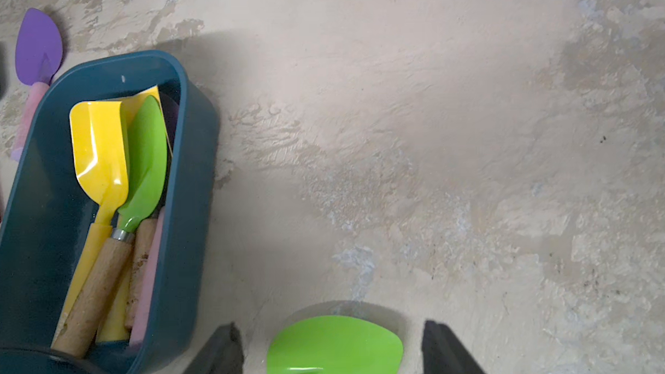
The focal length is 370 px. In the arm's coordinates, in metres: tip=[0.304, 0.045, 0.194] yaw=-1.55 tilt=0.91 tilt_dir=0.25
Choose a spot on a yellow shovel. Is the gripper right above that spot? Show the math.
Yellow shovel: at (101, 148)
Spot straight below the gripper: (403, 326)
Offset right in the picture ≈ -0.243 m
Offset up in the picture ≈ 0.126 m
Picture right, in the arm's axes = (cos(yaw), sin(yaw)) = (cos(-1.55), sin(-1.55)) = (0.021, -1.000)
Picture up, in the arm's axes = (-sin(yaw), cos(yaw)) = (1.000, 0.021)
Move = offset right · picture right + offset up · picture up = -0.243 · (0.021, -1.000) + 0.126 · (1.000, 0.021) = (0.121, 0.246) m
Target = tip + move = (0.304, 0.045) + (0.121, 0.246) = (0.425, 0.291) m
Length of the move = √(0.121² + 0.246²) = 0.274 m
Lined up (within 0.02 m)? 0.274 ≥ 0.02, so no
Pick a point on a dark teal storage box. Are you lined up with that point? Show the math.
Dark teal storage box: at (191, 211)
Spot straight below the gripper: (403, 326)
Offset right in the picture ≈ -0.154 m
Offset up in the picture ≈ 0.073 m
Picture right, in the arm's axes = (cos(yaw), sin(yaw)) = (cos(-1.55), sin(-1.55)) = (0.021, -1.000)
Picture up, in the arm's axes = (-sin(yaw), cos(yaw)) = (1.000, 0.021)
Move = offset right · picture right + offset up · picture up = -0.154 · (0.021, -1.000) + 0.073 · (1.000, 0.021) = (0.070, 0.156) m
Target = tip + move = (0.304, 0.045) + (0.070, 0.156) = (0.374, 0.201) m
Length of the move = √(0.070² + 0.156²) = 0.171 m
Lined up (within 0.02 m)? 0.171 ≥ 0.02, so no
